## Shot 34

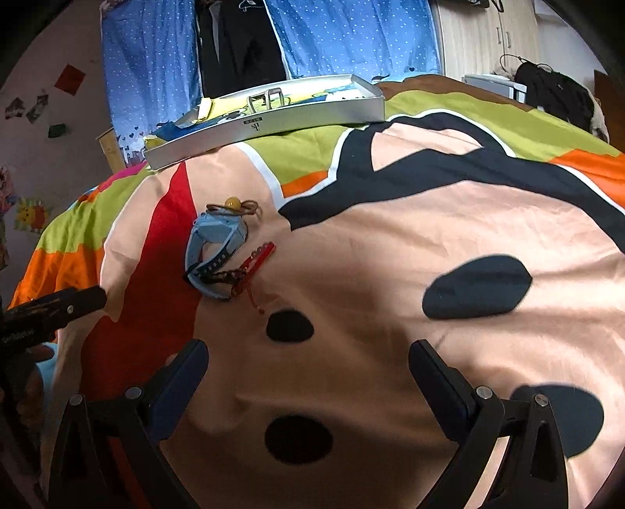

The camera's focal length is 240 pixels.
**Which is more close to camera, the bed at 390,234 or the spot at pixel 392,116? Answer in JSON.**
{"result": "bed at 390,234"}

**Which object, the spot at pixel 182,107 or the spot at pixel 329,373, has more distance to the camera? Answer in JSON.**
{"result": "spot at pixel 182,107"}

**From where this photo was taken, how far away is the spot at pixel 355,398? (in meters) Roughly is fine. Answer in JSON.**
{"result_m": 0.11}

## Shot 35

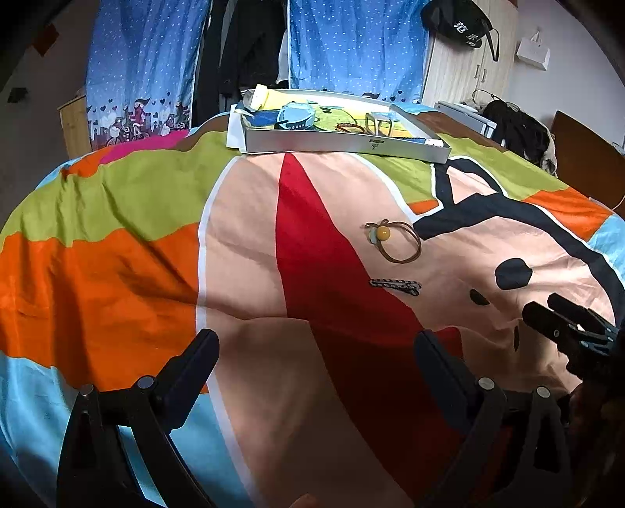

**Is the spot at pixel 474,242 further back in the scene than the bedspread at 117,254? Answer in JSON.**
{"result": true}

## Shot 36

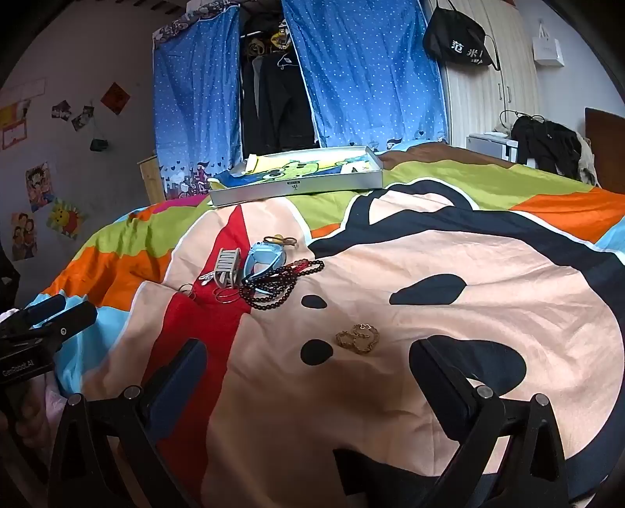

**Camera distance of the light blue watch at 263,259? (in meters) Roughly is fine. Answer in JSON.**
{"result_m": 0.38}

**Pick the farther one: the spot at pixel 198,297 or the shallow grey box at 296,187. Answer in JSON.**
{"result": "shallow grey box at 296,187"}

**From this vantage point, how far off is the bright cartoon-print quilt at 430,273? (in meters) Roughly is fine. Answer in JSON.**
{"result_m": 0.29}

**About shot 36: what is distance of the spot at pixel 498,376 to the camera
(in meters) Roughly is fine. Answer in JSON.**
{"result_m": 0.14}

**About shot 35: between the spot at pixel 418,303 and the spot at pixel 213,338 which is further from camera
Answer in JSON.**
{"result": "spot at pixel 418,303"}

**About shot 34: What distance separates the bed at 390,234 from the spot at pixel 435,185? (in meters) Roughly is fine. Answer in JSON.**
{"result_m": 0.07}

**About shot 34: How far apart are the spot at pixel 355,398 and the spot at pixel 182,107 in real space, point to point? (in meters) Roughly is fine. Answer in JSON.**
{"result_m": 1.24}

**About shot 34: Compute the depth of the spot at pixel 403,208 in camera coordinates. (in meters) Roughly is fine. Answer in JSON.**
{"result_m": 0.19}

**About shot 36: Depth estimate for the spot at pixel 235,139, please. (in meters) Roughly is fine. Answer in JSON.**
{"result_m": 1.08}

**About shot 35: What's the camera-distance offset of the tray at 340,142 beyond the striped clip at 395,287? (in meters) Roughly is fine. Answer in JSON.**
{"result_m": 0.06}

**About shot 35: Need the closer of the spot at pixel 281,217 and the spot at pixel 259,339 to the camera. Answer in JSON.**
{"result": "spot at pixel 259,339"}

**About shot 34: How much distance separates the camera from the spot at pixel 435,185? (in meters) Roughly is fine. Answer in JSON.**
{"result_m": 0.19}

